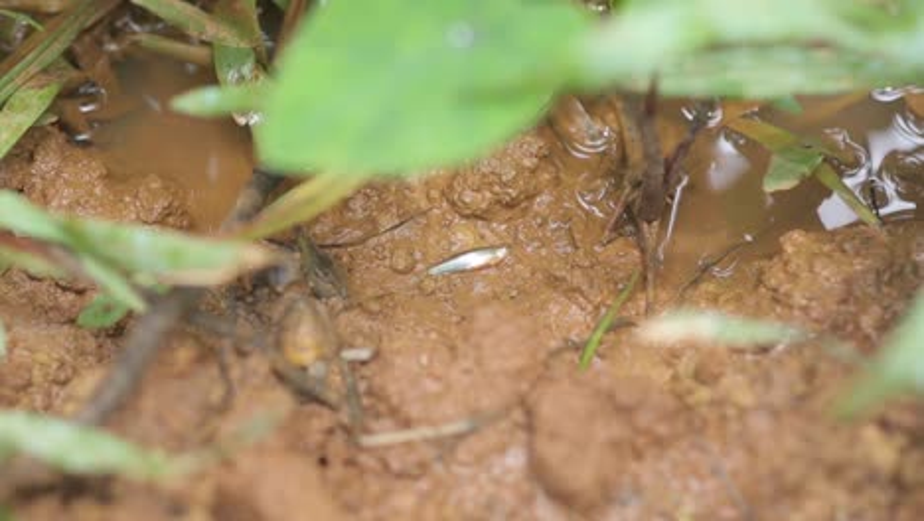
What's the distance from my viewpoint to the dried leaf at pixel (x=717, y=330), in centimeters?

42.6 cm.

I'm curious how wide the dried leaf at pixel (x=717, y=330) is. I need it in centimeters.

0.9 cm.

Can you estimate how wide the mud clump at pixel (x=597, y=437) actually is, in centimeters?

4.6 cm.

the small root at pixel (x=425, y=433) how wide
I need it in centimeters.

0.4 cm.

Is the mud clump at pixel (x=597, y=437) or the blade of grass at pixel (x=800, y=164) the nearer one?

The mud clump.

